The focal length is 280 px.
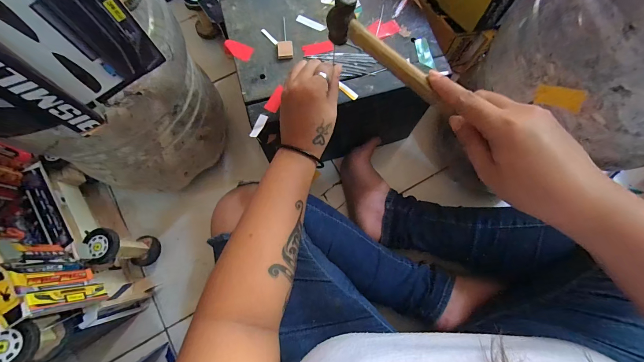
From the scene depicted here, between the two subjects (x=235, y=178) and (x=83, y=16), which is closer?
(x=83, y=16)

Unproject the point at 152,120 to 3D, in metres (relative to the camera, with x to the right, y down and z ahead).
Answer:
(-0.205, -0.074, 0.342)

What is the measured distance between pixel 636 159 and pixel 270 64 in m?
0.431

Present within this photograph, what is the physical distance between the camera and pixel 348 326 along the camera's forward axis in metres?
0.364

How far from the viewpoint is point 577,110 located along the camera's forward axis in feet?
0.919

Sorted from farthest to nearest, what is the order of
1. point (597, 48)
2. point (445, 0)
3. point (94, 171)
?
1. point (445, 0)
2. point (94, 171)
3. point (597, 48)

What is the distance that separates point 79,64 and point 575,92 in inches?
16.59

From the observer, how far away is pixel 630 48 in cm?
23.8

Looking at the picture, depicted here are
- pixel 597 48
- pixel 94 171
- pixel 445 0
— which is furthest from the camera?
pixel 445 0

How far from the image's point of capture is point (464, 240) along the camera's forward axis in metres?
0.442

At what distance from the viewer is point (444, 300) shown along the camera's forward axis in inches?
17.42

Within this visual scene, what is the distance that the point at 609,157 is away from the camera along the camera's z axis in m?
0.296

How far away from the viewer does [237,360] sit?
212 millimetres

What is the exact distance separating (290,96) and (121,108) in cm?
17.9

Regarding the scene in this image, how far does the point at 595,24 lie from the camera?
24.9 cm

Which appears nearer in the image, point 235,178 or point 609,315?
point 609,315

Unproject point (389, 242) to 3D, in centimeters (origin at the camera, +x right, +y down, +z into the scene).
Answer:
(11.4, 10.4, 47.6)

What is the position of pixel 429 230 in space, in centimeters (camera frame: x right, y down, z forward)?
(17.7, 8.1, 46.3)

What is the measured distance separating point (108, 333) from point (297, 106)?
0.519 metres

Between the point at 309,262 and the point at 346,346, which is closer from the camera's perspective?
the point at 346,346

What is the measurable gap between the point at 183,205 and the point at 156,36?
0.314 m

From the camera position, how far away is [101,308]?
0.378 meters

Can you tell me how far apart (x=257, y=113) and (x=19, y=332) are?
0.332 meters
